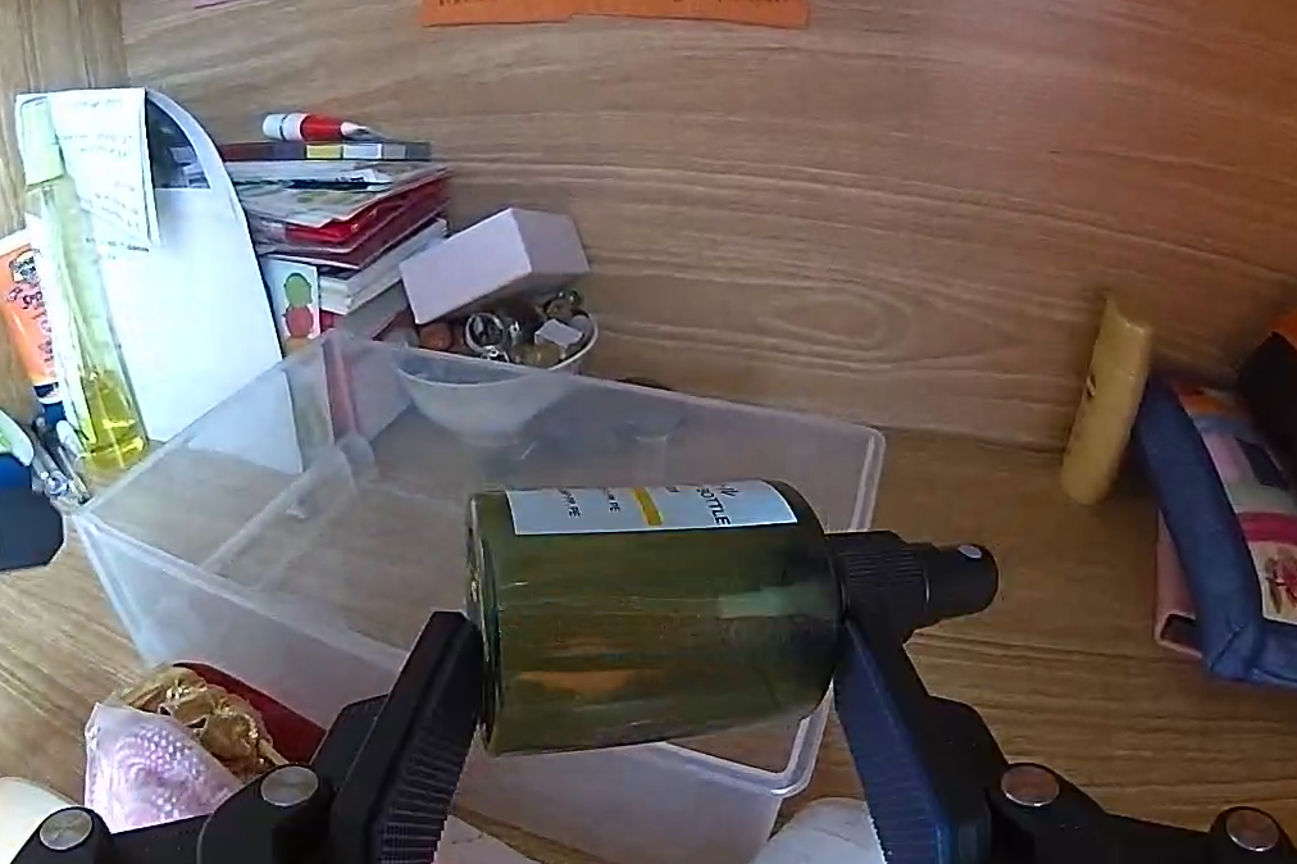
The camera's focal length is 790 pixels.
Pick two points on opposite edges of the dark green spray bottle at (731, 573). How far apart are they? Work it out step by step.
Physical size ≈ 3.6 cm
Opposite edges: (727, 484), (739, 726)
Size in pixels = √((739 − 727)² + (726 − 484)²) = 242 px
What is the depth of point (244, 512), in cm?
31.4
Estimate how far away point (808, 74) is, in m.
0.35
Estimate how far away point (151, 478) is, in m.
0.26
